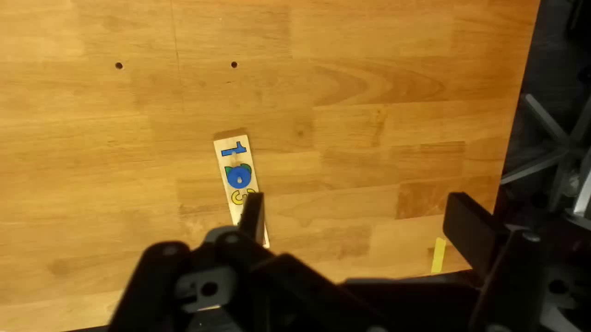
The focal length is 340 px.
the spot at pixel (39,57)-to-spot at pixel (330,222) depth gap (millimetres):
171
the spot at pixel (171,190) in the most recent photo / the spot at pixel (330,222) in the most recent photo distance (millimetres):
284
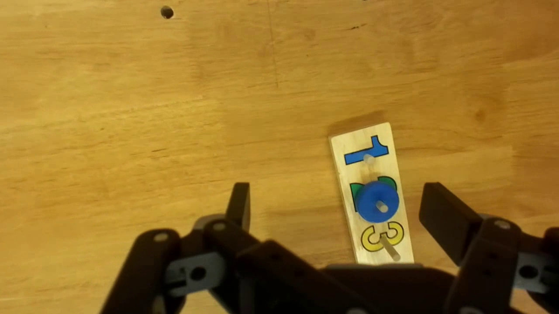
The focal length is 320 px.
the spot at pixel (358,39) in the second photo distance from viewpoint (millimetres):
264
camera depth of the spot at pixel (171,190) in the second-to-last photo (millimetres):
550
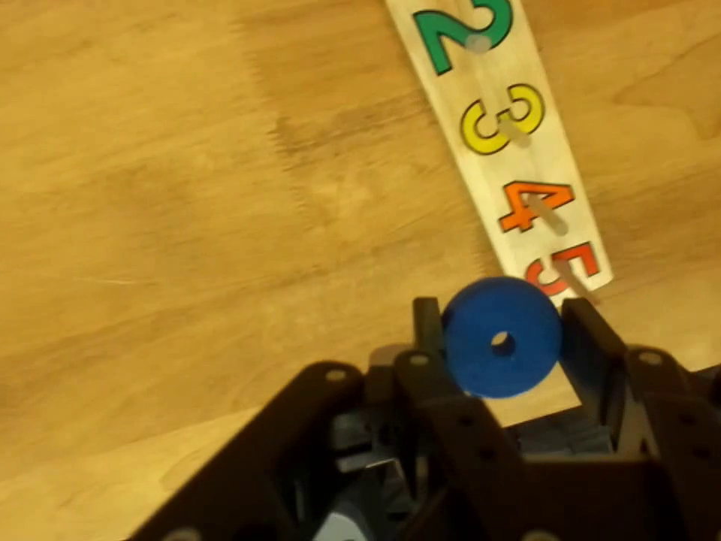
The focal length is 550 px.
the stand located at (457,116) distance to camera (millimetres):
258
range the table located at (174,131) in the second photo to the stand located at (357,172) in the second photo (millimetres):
163
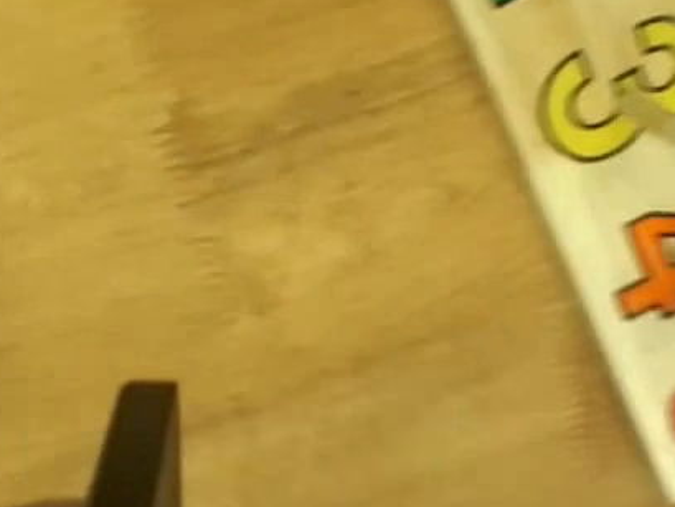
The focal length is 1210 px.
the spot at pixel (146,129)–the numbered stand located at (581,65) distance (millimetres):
103
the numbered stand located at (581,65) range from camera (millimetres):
287
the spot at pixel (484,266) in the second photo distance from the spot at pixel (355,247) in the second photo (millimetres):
215
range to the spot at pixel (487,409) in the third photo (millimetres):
98
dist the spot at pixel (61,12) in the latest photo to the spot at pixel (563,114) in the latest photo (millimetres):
119
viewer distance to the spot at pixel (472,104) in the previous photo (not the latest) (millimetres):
256
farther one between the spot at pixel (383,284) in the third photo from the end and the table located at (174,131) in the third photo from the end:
table located at (174,131) in the third photo from the end
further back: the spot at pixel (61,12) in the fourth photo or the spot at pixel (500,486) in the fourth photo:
spot at pixel (500,486) in the fourth photo
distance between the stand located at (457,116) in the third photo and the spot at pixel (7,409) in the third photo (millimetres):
293
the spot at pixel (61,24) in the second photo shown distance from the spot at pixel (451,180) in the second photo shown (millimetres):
354
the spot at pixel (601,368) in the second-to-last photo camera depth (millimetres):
134
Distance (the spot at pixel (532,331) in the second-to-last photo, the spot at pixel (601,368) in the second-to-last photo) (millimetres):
31
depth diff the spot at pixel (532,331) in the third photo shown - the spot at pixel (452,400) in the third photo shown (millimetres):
62
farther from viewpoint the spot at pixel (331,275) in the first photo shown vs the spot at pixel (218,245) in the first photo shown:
spot at pixel (331,275) in the first photo shown
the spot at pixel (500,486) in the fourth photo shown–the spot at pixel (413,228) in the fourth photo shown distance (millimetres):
77
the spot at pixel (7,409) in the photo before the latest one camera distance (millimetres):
327
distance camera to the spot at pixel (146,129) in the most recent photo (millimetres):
286
